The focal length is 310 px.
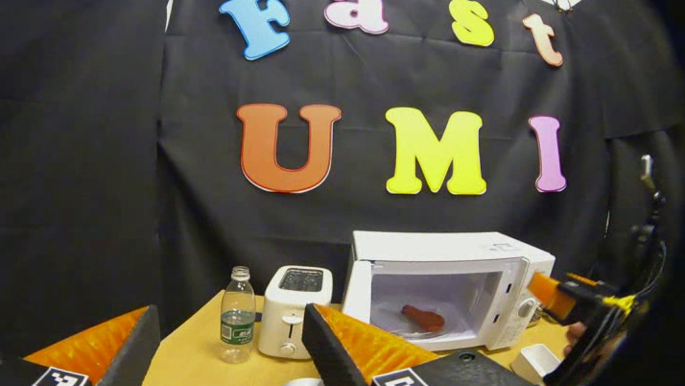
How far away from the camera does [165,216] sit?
0.805 meters

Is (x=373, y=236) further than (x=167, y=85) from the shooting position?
No

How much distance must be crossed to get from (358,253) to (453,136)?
1.924 feet

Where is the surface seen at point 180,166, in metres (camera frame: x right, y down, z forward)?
(-0.466, -0.086, 0.798)

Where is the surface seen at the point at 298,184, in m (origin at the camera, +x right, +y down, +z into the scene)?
(-0.123, -0.026, 0.862)

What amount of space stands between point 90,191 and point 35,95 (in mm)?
313

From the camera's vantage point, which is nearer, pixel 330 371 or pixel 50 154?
pixel 330 371

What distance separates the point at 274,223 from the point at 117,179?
1.512 ft

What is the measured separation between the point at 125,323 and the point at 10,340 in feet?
2.473

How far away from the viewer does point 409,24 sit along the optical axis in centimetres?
90.4

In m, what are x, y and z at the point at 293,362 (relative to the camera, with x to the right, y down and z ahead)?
(-0.061, 0.351, 0.480)

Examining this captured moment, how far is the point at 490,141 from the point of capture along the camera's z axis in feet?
2.992

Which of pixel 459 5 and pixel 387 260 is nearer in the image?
pixel 387 260

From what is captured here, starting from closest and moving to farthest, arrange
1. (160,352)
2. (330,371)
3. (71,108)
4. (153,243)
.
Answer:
(330,371) < (160,352) < (71,108) < (153,243)

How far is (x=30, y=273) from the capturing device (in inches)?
15.52

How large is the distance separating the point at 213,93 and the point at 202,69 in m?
0.107

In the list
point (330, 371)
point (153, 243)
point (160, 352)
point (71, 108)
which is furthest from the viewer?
point (153, 243)

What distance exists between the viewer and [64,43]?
0.422 m

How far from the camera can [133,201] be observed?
27.27 inches

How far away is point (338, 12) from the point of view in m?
0.880

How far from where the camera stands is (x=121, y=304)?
2.117 feet

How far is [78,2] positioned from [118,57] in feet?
0.767

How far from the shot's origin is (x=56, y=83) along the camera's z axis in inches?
16.83
